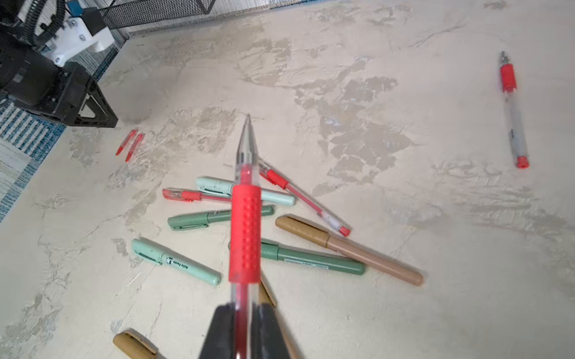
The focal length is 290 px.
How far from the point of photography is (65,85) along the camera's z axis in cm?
30.5

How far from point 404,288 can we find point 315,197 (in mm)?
113

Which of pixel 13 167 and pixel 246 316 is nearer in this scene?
pixel 246 316

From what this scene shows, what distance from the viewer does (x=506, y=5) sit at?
0.39 meters

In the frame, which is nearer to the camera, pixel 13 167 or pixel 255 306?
pixel 255 306

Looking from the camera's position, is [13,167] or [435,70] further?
[13,167]

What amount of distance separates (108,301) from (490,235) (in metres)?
0.40

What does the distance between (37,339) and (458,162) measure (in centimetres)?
52.2

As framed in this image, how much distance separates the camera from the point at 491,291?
10.24 inches

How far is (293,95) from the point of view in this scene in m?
0.42

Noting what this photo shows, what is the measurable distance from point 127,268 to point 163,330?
97 mm

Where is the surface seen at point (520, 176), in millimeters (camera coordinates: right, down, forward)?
(200, -4, 294)

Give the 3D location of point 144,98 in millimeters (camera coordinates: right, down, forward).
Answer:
(-277, -147, 530)

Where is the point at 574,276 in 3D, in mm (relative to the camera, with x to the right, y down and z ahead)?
(203, 64, 253)

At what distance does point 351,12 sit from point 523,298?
0.40m

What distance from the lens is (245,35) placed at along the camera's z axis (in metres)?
0.53

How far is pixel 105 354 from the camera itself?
31.3 cm

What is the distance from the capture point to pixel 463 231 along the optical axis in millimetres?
284

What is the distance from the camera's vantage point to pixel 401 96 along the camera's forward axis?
367 millimetres

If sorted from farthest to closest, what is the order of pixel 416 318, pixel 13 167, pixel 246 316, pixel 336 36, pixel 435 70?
pixel 13 167 → pixel 336 36 → pixel 435 70 → pixel 416 318 → pixel 246 316

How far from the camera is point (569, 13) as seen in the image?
0.36 metres

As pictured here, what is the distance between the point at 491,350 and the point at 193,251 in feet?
0.90

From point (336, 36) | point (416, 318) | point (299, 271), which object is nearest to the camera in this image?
point (416, 318)
